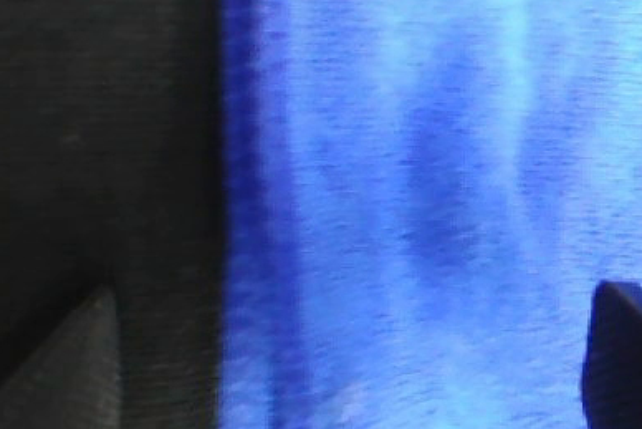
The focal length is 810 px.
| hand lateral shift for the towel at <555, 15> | right: 1.3 inches |
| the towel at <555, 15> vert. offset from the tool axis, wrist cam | up: 1.7 inches |
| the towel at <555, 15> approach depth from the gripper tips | 1.1 inches |
